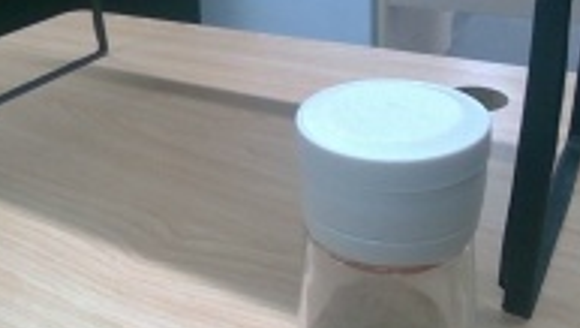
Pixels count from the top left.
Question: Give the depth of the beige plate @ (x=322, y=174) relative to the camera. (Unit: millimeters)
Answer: not in this picture

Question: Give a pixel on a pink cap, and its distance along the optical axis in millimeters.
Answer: no pink cap visible

